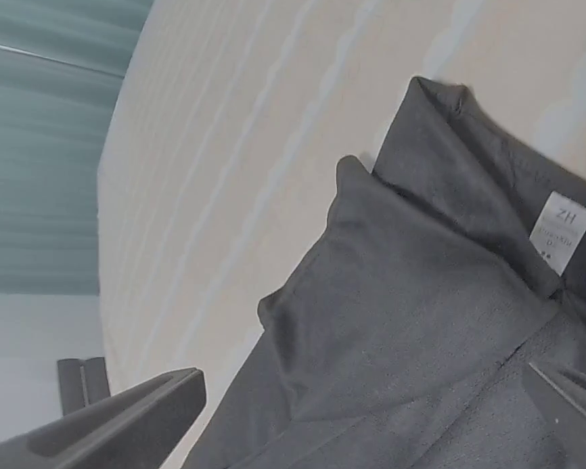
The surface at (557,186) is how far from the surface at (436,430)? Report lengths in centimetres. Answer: 12.4
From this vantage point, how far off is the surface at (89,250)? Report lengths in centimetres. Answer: 211.9
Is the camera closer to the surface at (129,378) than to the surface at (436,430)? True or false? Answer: False
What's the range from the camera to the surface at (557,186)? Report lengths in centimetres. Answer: 11.4
